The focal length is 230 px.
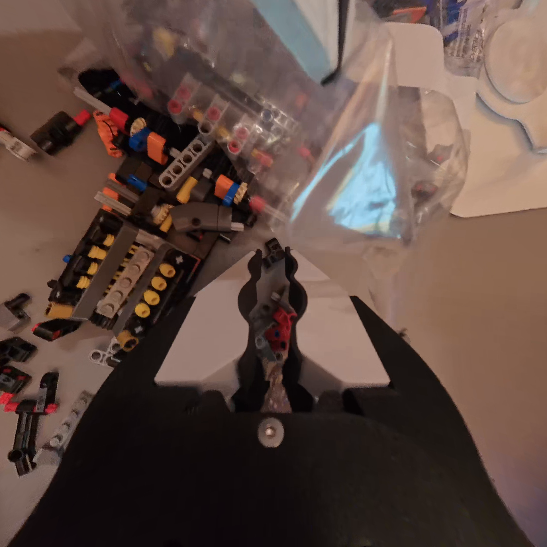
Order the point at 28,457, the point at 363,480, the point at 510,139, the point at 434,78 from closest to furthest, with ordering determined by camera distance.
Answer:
the point at 363,480, the point at 434,78, the point at 28,457, the point at 510,139

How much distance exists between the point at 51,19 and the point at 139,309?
0.594 feet

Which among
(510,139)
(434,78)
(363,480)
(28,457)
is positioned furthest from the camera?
(510,139)

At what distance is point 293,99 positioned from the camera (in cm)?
8.8

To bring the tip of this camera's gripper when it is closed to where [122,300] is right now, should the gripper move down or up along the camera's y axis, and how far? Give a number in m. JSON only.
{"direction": "down", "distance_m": 0.029}

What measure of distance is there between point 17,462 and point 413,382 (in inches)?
8.00

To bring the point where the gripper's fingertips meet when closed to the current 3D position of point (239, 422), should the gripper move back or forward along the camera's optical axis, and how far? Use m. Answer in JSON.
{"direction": "back", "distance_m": 0.102}

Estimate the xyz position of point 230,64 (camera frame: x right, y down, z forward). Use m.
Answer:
(-0.021, -0.104, 0.114)

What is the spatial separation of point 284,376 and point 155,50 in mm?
194

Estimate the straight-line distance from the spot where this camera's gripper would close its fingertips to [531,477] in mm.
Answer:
288

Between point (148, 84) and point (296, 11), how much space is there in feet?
0.37

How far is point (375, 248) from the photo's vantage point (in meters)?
0.17

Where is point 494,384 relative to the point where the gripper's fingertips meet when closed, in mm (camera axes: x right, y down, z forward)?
(179, 105, 34)

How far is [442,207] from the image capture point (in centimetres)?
16.9

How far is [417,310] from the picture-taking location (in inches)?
6.93

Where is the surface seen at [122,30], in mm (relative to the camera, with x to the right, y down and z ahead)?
(-70, -113, 107)

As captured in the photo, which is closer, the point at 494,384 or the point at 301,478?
the point at 301,478

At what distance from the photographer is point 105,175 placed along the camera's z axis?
5.54 inches

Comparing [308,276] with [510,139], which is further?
[510,139]

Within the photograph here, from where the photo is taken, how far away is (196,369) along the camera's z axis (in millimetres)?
66

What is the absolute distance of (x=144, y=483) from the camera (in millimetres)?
42

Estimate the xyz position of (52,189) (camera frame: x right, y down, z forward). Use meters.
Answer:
(-0.131, -0.049, 0.136)

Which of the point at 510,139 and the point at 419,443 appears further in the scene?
the point at 510,139

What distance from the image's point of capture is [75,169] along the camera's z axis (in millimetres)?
138

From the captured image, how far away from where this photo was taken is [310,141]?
0.295ft

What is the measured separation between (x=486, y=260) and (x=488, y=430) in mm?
138

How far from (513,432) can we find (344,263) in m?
0.20
